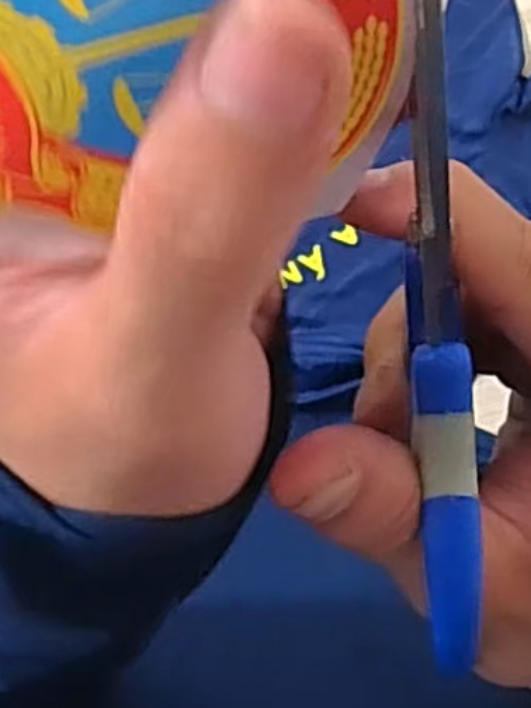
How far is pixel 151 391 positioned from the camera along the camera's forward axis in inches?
4.69

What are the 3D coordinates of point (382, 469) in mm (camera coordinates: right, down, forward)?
(21, 19, 159)

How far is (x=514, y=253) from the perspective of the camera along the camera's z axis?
0.161m

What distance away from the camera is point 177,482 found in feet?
0.444

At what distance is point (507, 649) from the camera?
199 millimetres

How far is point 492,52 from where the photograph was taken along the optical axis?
680 millimetres

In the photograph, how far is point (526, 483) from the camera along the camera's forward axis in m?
0.186

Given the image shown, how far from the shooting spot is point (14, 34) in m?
0.105

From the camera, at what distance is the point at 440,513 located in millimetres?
164

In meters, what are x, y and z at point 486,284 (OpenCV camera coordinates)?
(0.041, -0.013, 0.163)

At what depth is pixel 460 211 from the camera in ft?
0.520

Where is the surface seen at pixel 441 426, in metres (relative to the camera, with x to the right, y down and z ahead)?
(0.032, 0.012, 0.161)
